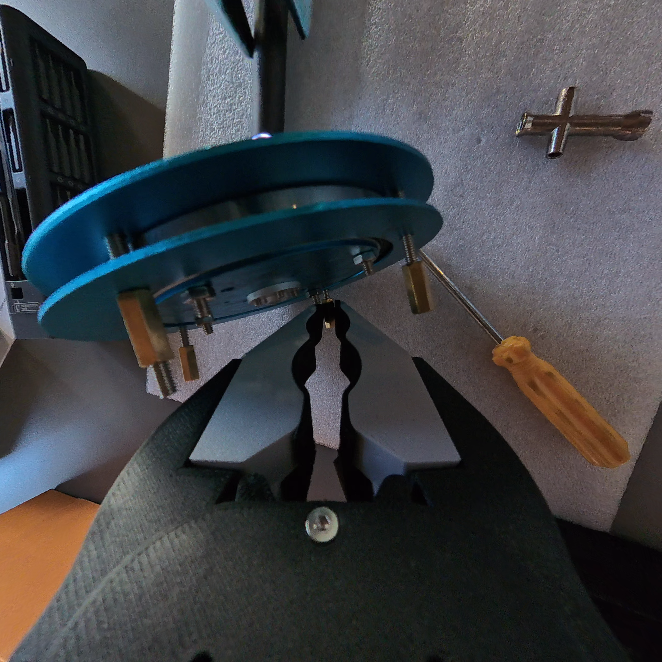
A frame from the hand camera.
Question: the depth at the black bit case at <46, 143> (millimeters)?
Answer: About 154 millimeters.

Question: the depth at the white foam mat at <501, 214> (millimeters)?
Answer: About 135 millimeters.

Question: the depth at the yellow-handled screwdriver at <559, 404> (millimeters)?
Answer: About 125 millimeters.

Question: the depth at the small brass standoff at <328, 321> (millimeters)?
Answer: About 139 millimeters.

